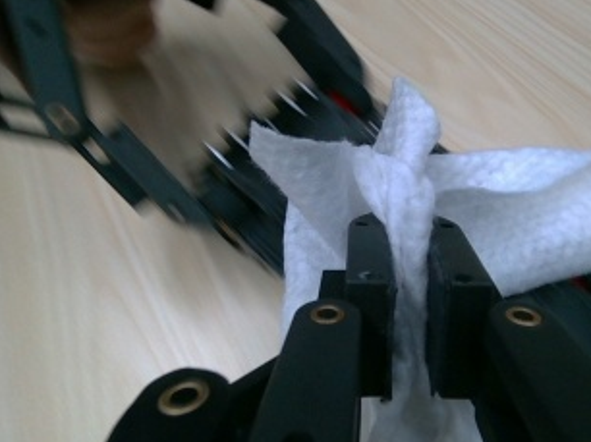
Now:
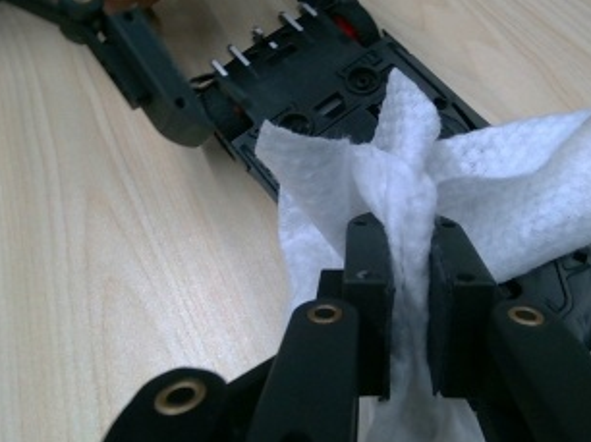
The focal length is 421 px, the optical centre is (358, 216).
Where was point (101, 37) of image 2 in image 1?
moved
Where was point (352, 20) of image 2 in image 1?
moved
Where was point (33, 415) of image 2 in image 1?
out of view
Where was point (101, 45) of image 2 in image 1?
moved
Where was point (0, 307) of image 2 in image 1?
[1, 412]
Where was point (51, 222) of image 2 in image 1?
[54, 310]
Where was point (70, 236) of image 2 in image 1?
[75, 325]
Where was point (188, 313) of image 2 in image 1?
hidden
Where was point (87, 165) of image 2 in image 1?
[91, 242]
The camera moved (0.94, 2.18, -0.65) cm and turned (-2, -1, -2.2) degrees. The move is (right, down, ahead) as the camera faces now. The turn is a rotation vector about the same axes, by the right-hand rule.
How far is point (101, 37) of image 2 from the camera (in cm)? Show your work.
Match in image 1: it moved, so can't triangulate
Depth by eye ≈ 12.6 cm
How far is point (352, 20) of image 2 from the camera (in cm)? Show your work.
Match in image 1: it moved, so can't triangulate
Depth by eye ≈ 15.9 cm
